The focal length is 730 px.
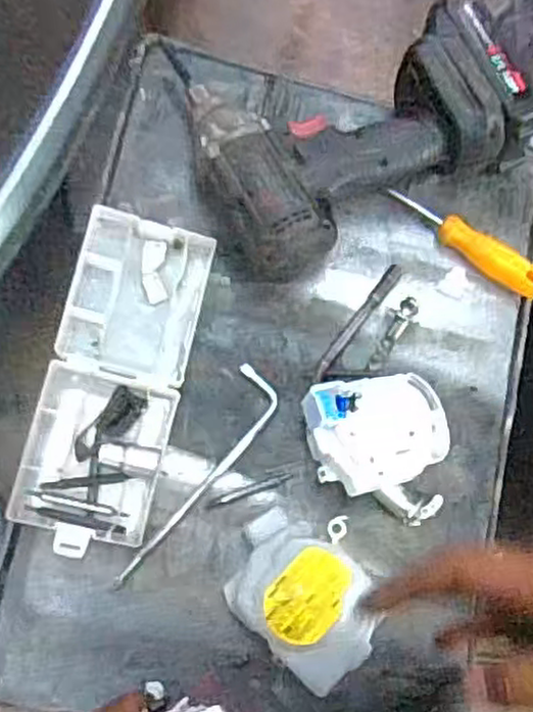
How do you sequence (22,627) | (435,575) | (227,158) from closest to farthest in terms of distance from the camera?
(435,575)
(22,627)
(227,158)

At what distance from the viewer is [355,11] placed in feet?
5.687

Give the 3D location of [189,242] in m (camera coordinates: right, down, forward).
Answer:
(-0.053, -0.077, 0.537)

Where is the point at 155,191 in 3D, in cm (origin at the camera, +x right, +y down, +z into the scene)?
(-7.9, -11.6, 56.0)

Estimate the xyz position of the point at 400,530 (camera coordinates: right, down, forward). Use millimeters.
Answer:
(95, 124, 501)

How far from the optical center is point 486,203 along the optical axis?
1.885 feet

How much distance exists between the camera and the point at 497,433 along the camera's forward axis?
525mm

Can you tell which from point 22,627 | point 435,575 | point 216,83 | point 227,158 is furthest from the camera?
point 216,83

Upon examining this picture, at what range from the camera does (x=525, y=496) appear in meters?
1.095

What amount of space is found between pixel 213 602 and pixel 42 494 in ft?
0.430

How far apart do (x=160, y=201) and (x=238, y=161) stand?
78 millimetres

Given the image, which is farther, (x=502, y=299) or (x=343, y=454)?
(x=502, y=299)

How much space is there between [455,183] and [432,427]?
202 millimetres

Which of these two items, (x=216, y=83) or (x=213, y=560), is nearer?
(x=213, y=560)

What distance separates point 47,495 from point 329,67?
145.9 centimetres

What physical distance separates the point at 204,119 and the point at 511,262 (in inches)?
9.39

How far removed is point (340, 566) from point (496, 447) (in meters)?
0.155

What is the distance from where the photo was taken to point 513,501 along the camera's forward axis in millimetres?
1113

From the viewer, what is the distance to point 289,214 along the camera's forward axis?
0.495 meters

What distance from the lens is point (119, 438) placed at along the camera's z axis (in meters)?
0.496

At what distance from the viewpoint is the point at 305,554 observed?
0.456 m

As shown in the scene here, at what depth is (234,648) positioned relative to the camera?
1.526 feet
